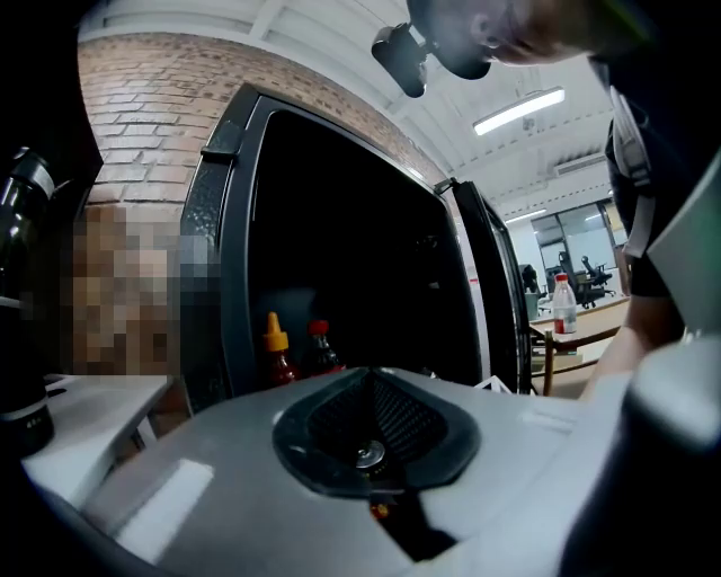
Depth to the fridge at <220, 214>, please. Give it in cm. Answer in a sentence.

From where the picture was taken, the fridge at <220, 214> is about 6.5 cm away.

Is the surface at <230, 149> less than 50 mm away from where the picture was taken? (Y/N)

N

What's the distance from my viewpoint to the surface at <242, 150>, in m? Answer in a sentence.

The distance from the camera to the surface at <242, 150> is 0.074 m.

